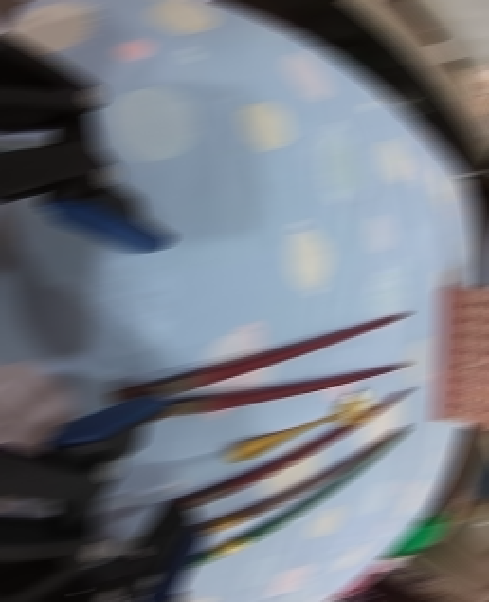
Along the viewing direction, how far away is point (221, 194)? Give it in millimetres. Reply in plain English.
Looking through the camera, point (221, 194) is about 145 millimetres away.
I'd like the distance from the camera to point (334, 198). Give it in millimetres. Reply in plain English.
The image puts point (334, 198) at a depth of 189 millimetres.
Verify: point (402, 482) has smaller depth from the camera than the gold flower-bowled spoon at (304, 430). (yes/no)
no
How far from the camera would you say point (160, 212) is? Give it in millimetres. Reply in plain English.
In this image, the depth of point (160, 212) is roughly 129 millimetres.
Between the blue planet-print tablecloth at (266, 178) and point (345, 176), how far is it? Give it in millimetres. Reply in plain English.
The blue planet-print tablecloth at (266, 178) lies at a distance from point (345, 176) of about 75 millimetres.
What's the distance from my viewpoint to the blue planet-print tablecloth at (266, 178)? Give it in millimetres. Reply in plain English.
Along the camera's viewing axis, the blue planet-print tablecloth at (266, 178) is 159 millimetres out.
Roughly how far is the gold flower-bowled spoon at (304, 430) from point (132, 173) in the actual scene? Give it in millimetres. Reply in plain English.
The distance of the gold flower-bowled spoon at (304, 430) from point (132, 173) is about 184 millimetres.
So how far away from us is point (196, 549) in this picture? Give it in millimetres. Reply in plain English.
As far as I can tell, point (196, 549) is 104 millimetres from the camera.
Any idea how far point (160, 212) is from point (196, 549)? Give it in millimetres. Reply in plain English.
The direct distance between point (160, 212) and point (196, 549) works out to 166 millimetres.
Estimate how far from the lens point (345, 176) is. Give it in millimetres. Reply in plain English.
The image puts point (345, 176) at a depth of 195 millimetres.
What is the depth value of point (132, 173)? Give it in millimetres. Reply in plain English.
Measured from the camera, point (132, 173) is 121 millimetres away.
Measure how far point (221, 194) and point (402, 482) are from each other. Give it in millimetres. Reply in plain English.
Taking depth into account, point (221, 194) and point (402, 482) are 371 millimetres apart.
